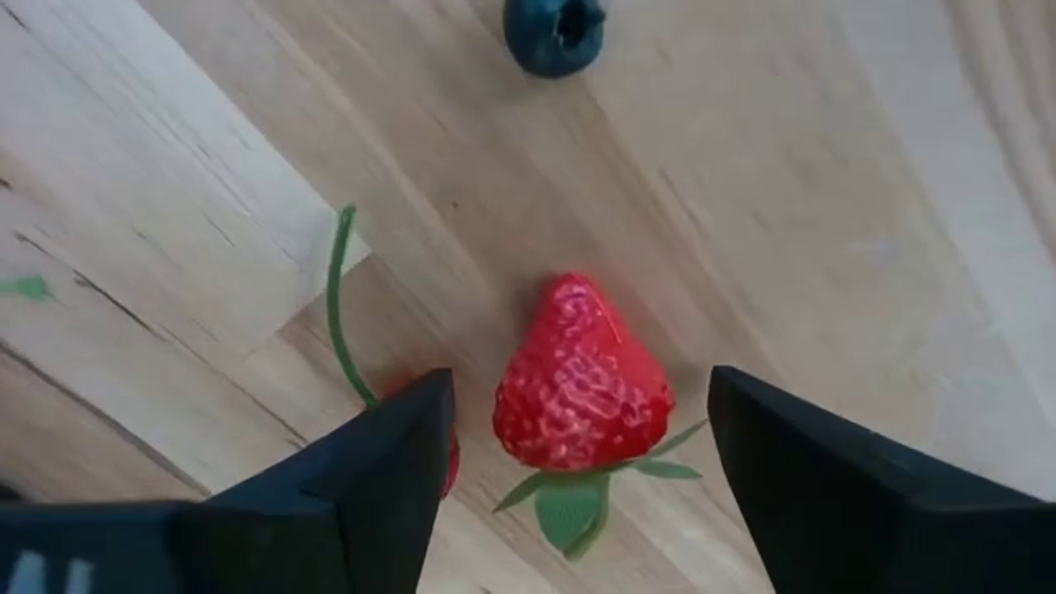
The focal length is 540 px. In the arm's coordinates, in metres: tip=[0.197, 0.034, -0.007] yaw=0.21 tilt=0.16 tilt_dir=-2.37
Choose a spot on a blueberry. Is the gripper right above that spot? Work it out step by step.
Blueberry: at (553, 30)
Spot straight below the gripper: (589, 388)
Offset right in the picture ≈ -0.008 m
Offset up in the picture ≈ 0.065 m
Picture right, in the arm's axes = (cos(yaw), sin(yaw)) = (cos(0.21), sin(0.21)) = (0.978, 0.208)
Picture up, in the arm's axes = (-sin(yaw), cos(yaw)) = (-0.208, 0.978)
Move = offset right × picture right + offset up × picture up = -0.008 × (0.978, 0.208) + 0.065 × (-0.208, 0.978) = (-0.021, 0.062) m
Goal = tip + move = (0.197, 0.034) + (-0.021, 0.062) = (0.176, 0.096) m
Length of the move = √((-0.021)² + 0.062²) = 0.065 m
Lined up (within 0.02 m)? 0.065 ≥ 0.02, so no
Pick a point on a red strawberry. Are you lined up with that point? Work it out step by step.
Red strawberry: at (576, 363)
Spot straight below the gripper: (589, 388)
Offset right in the picture ≈ -0.003 m
Offset up in the picture ≈ 0.012 m
Picture right, in the arm's axes = (cos(yaw), sin(yaw)) = (cos(0.21), sin(0.21)) = (0.978, 0.208)
Picture up, in the arm's axes = (-sin(yaw), cos(yaw)) = (-0.208, 0.978)
Move = offset right × picture right + offset up × picture up = -0.003 × (0.978, 0.208) + 0.012 × (-0.208, 0.978) = (-0.005, 0.011) m
Goal = tip + move = (0.197, 0.034) + (-0.005, 0.011) = (0.192, 0.045) m
Length of the move = √((-0.005)² + 0.011²) = 0.012 m
Lined up (within 0.02 m)? 0.012 < 0.02, so yes
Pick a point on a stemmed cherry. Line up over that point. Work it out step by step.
Stemmed cherry: at (334, 306)
Spot straight below the gripper: (589, 388)
Offset right in the picture ≈ -0.054 m
Offset up in the picture ≈ 0.014 m
Picture right, in the arm's axes = (cos(yaw), sin(yaw)) = (cos(0.21), sin(0.21)) = (0.978, 0.208)
Picture up, in the arm's axes = (-sin(yaw), cos(yaw)) = (-0.208, 0.978)
Move = offset right × picture right + offset up × picture up = -0.054 × (0.978, 0.208) + 0.014 × (-0.208, 0.978) = (-0.056, 0.002) m
Goal = tip + move = (0.197, 0.034) + (-0.056, 0.002) = (0.141, 0.036) m
Length of the move = √((-0.056)² + 0.002²) = 0.056 m
Lined up to begin with (within 0.02 m)? 0.056 ≥ 0.02, so no
